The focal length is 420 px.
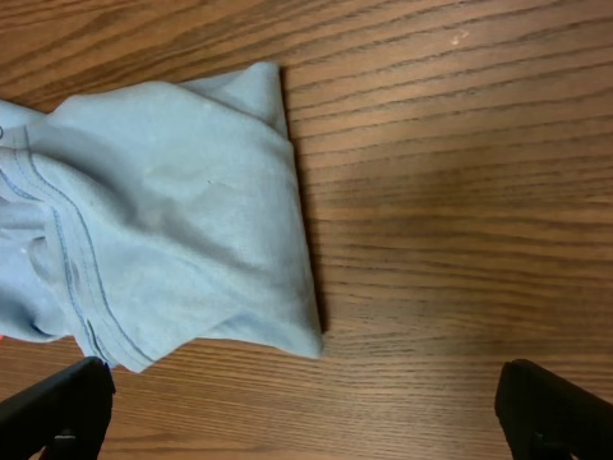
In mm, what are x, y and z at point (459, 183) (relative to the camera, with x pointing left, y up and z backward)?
(-77, 23, -208)

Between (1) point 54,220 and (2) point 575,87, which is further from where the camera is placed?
(1) point 54,220

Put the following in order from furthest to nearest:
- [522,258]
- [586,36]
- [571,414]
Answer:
[522,258], [586,36], [571,414]

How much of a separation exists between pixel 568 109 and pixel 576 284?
0.279 ft

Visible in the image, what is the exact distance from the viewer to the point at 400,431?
0.251 metres

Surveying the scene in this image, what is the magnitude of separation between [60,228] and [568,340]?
0.974 ft

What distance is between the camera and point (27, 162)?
9.47 inches

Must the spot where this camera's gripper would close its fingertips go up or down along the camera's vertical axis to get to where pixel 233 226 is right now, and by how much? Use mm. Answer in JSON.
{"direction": "up", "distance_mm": 36}

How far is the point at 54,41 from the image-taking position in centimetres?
24.9

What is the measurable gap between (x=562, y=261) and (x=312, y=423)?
17.7 centimetres

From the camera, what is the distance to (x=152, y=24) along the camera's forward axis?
9.04 inches

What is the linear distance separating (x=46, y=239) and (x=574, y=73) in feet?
0.998

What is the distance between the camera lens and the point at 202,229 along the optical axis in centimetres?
23.6

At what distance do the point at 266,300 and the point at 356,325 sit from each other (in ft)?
0.183

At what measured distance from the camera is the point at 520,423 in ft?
0.284

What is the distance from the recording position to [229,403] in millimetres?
282

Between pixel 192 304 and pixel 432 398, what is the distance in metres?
0.151

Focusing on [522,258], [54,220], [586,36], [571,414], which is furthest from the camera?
[54,220]

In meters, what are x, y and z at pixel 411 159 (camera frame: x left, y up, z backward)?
(-0.054, 0.036, -0.211)

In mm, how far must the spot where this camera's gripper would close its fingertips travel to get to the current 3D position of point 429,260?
144

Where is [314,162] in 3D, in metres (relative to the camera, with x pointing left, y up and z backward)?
(-0.004, 0.036, -0.225)

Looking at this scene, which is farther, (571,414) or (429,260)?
(429,260)

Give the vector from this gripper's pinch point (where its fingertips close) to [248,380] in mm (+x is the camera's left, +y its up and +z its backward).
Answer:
(37, -64, -178)

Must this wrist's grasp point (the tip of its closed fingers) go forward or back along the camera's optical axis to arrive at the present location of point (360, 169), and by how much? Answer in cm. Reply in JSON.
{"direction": "forward", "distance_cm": 12.4}

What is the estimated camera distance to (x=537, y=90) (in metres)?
0.189

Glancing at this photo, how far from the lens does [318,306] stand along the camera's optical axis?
246mm

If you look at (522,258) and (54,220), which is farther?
(54,220)
